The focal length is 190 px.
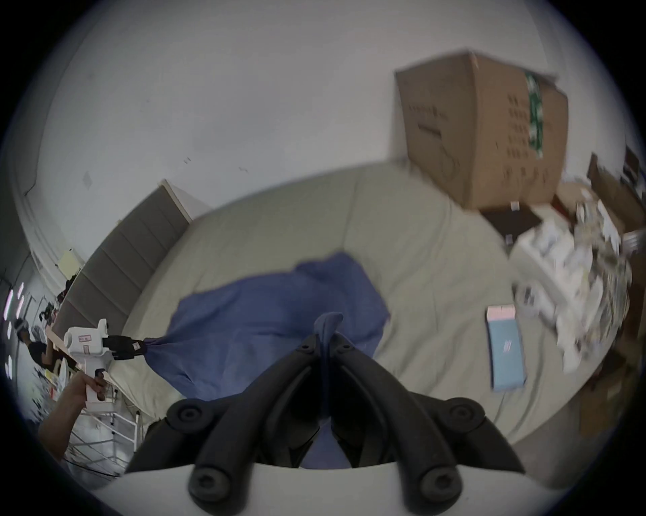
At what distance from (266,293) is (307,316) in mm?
136

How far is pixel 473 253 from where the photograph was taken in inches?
14.56

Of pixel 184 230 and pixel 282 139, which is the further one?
pixel 184 230

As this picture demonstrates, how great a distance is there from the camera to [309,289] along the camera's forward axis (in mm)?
419

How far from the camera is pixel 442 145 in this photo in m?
0.506

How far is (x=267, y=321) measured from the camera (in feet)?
1.268

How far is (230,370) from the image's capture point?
300 millimetres

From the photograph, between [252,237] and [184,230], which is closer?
[252,237]

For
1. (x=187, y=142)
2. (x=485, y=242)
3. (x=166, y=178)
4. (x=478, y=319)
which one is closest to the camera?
(x=478, y=319)

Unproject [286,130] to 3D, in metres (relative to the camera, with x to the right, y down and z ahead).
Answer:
(-0.189, -0.661, 0.831)

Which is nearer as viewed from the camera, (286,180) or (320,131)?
(320,131)

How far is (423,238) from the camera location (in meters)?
0.451

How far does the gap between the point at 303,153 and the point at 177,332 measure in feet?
3.206

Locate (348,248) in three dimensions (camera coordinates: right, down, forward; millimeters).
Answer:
(67, -26, 495)

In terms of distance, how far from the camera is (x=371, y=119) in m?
0.780

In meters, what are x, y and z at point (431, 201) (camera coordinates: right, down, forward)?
(0.365, -0.193, 0.558)

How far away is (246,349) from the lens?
33.1 centimetres

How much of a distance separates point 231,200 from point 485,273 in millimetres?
1305

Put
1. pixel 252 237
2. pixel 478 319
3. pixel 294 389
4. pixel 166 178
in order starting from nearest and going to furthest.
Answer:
pixel 294 389 < pixel 478 319 < pixel 252 237 < pixel 166 178

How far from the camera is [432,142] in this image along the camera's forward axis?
0.573 m

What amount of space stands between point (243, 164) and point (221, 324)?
2.975ft

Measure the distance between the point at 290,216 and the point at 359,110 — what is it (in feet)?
2.133

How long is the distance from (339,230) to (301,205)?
0.272 m
